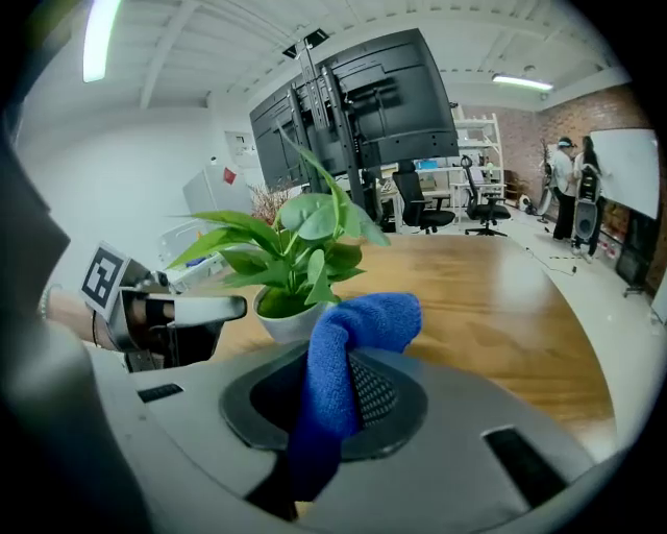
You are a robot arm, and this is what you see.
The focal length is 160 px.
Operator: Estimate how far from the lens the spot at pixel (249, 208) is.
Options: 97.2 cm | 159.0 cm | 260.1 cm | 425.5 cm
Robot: 159.0 cm
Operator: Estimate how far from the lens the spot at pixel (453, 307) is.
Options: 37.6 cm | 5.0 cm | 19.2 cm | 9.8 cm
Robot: 19.2 cm
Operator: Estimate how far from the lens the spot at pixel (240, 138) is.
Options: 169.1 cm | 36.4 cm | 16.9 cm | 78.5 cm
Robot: 169.1 cm
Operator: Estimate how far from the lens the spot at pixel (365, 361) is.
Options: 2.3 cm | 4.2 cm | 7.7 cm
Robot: 7.7 cm
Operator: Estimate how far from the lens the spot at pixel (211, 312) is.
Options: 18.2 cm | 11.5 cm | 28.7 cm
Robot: 11.5 cm
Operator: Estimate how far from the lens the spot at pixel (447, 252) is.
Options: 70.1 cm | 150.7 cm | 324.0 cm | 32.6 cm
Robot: 32.6 cm
